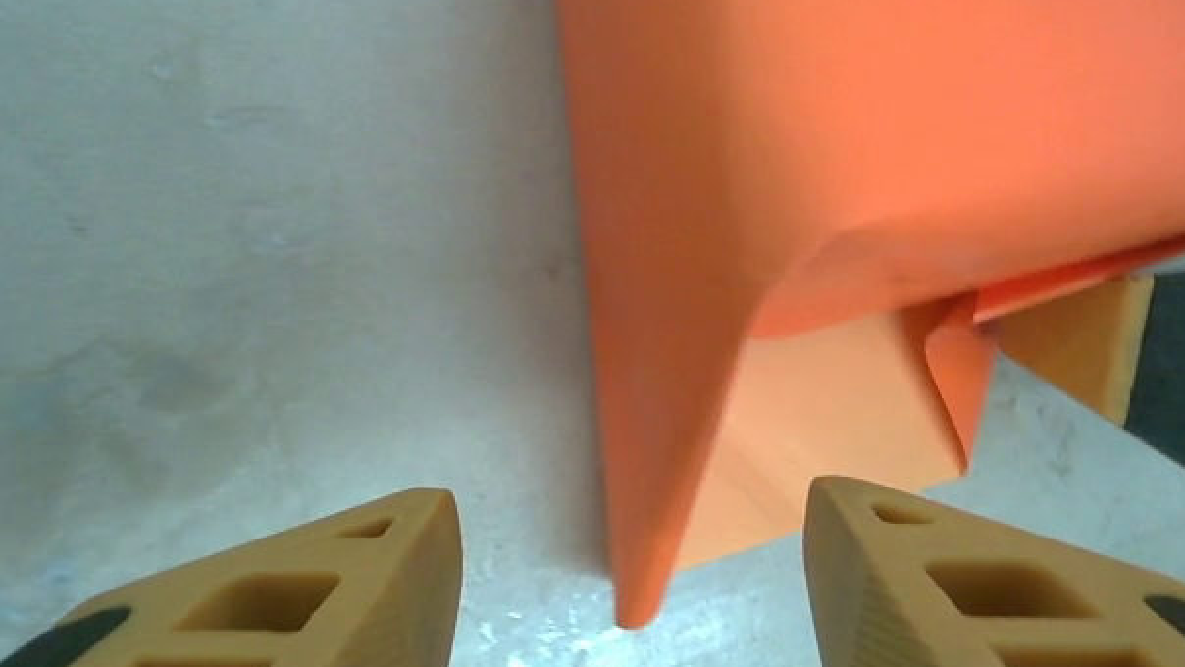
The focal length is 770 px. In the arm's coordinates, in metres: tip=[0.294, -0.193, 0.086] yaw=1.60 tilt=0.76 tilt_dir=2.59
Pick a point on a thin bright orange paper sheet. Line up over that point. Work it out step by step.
Thin bright orange paper sheet: at (909, 30)
Where the gripper would land: (465, 453)
Error right in the image ≈ 0.045 m
Error up in the image ≈ 0.070 m
Image right, in the arm's axes = (cos(yaw), sin(yaw)) = (cos(1.60), sin(1.60)) = (-0.029, 1.000)
Image up, in the arm's axes = (-sin(yaw), cos(yaw)) = (-1.000, -0.029)
Move = error right · image right + error up · image up = 0.045 · (-0.029, 1.000) + 0.070 · (-1.000, -0.029) = (-0.071, 0.043) m
New position = tip + move = (0.294, -0.193) + (-0.071, 0.043) = (0.223, -0.150) m
Length of the move = √((-0.071)² + 0.043²) = 0.083 m
Lined up before the move (within 0.02 m)? 0.083 ≥ 0.02, so no
